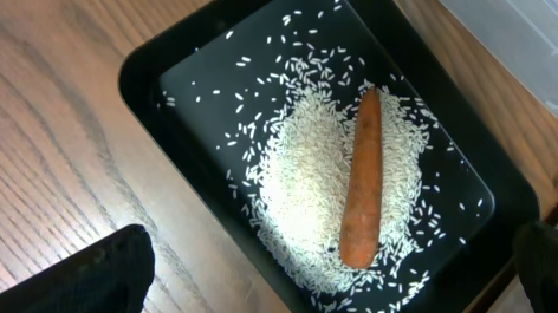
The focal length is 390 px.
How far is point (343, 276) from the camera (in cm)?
28.3
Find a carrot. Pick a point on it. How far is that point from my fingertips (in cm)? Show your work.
Where the fingertips would meet: at (327, 244), depth ≈ 9.5 cm
Carrot: at (361, 220), depth ≈ 26.4 cm
Ahead = object depth - fingertip depth = 26.4 - 9.5 = 16.9 cm
Right of the fingertips ≈ 2.1 cm
Down from the fingertips ≈ 4.3 cm
Straight-line distance = sqrt(ahead^2 + right^2 + down^2) = sqrt(16.9^2 + 2.1^2 + 4.3^2) = 17.6 cm
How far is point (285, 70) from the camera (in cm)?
29.1
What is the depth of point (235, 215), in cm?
26.9
